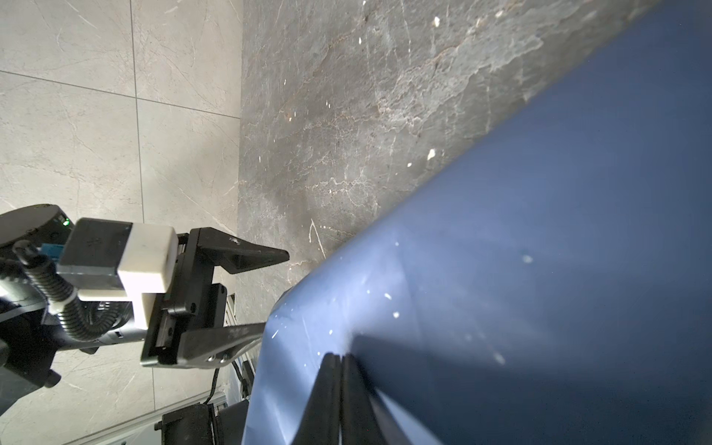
Operator: camera to the surface at x=115, y=398 distance pls
[cm]
Robot: 59.7 cm.
Operator: please estimate depth for the surface at x=248, y=125
[cm]
Robot: About 46.7 cm from the camera.
Operator: Work out which of the surface at x=389, y=429 and the surface at x=380, y=210 is closer to the camera.
Robot: The surface at x=389, y=429 is the nearer one.
Operator: please estimate depth for the surface at x=350, y=389
[cm]
Robot: I'd say 7.4 cm.
Operator: Which sits in front relative to the camera, the surface at x=72, y=268 or the surface at x=118, y=85?
Robot: The nearer one is the surface at x=72, y=268.
Operator: Judging from the image, how far is the surface at x=350, y=389 from the surface at x=248, y=125, in cm?
Robot: Roughly 48.3 cm in a straight line.
